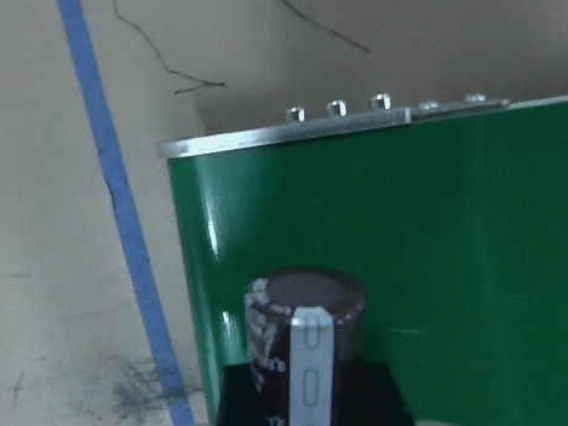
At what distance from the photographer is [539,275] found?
19.4cm

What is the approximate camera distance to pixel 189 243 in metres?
0.185

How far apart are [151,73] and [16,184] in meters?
0.079

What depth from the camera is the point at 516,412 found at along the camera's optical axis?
19.9 centimetres

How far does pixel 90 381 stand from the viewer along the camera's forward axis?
0.858ft

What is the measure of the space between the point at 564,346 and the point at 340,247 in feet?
0.280

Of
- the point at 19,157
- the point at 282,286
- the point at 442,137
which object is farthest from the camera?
the point at 19,157

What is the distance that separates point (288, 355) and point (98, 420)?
0.170 meters

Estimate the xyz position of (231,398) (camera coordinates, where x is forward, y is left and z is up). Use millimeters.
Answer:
(139, 13, -46)

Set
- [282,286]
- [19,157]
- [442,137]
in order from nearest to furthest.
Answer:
[282,286]
[442,137]
[19,157]

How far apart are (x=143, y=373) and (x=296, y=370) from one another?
0.488ft

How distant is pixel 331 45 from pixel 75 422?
0.211 m

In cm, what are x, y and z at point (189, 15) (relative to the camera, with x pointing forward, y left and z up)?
(24.1, 4.1, 8.6)

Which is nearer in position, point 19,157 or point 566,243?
point 566,243

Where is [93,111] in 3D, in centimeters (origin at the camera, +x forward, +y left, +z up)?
(24.4, 8.4, 4.5)

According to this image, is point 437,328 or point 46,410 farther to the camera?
point 46,410

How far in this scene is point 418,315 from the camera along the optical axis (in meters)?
0.192

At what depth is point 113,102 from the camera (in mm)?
244

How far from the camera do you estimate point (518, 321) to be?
0.195 m

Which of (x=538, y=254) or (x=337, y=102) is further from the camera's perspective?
(x=337, y=102)

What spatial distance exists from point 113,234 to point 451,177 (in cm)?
14.9

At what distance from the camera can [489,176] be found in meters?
0.189

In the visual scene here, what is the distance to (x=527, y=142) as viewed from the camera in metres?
0.189
